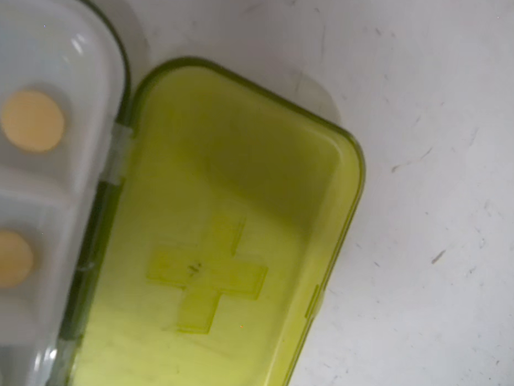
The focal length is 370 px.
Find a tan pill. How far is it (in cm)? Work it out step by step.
Position in the image: (32, 116)
Opposite edges: (11, 142), (53, 100)
Size in pixels = √((53 − 11)² + (142 − 100)²) = 59 px
Actual size ≈ 1.2 cm
Distance from the camera = focal length × actual size ÷ size in pixels = 370 × 1.2 ÷ 59 = 7.5 cm
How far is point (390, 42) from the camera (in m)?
0.12
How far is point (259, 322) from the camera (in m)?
0.13
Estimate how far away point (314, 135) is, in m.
0.11
